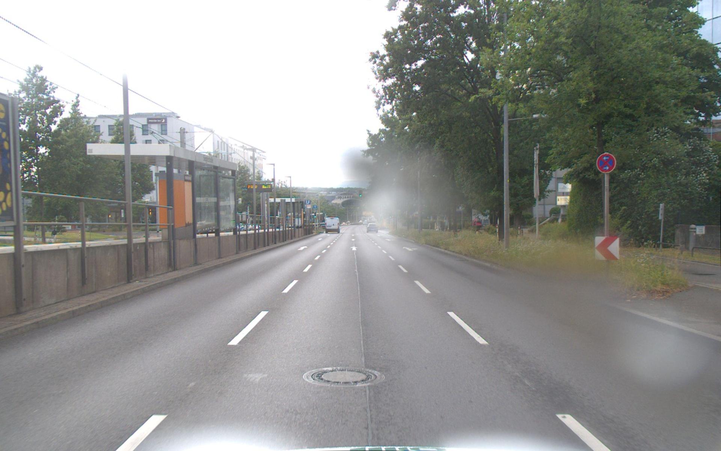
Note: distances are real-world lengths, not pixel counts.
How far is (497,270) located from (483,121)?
8385mm

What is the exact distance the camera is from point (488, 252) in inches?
941

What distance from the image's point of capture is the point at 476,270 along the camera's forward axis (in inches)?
789

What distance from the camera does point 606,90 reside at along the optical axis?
1484cm

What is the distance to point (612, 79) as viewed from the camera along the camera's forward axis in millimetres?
13870

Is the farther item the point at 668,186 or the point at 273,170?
the point at 273,170

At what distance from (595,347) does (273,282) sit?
32.1ft

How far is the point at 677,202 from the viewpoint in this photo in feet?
84.8

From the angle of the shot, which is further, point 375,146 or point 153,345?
point 375,146

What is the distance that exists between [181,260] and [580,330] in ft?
41.6

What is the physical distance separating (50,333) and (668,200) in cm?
2452

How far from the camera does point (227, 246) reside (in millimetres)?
24822

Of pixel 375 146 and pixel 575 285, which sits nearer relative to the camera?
pixel 575 285

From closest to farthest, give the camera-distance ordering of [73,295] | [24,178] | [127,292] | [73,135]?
[24,178]
[73,295]
[127,292]
[73,135]

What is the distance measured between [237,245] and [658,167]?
1878cm

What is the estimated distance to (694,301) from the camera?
1184 centimetres

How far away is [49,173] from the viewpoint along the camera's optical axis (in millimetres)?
49224

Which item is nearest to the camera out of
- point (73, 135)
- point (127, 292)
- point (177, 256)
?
point (127, 292)

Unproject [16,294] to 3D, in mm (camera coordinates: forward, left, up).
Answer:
(9238, 5330, -1047)

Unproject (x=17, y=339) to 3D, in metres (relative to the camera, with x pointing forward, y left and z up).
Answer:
(8.08, 4.65, -1.49)

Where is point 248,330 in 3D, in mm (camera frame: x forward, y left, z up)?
(8905, 1741, -1513)

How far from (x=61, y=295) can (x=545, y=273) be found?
1183cm

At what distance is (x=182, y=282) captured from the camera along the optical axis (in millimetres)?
15684
